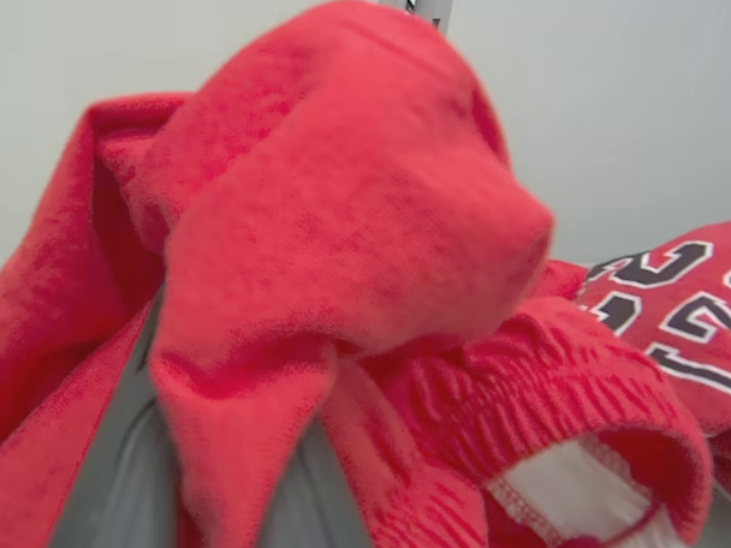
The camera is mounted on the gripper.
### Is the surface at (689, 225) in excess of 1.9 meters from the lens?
no

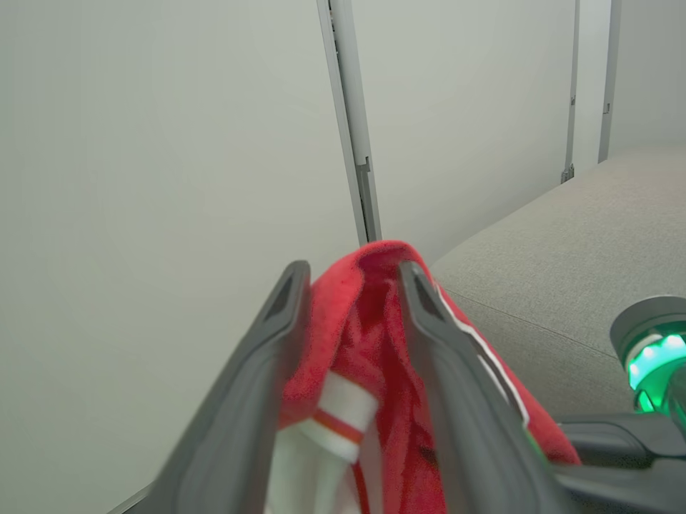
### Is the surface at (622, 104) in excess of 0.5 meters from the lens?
yes

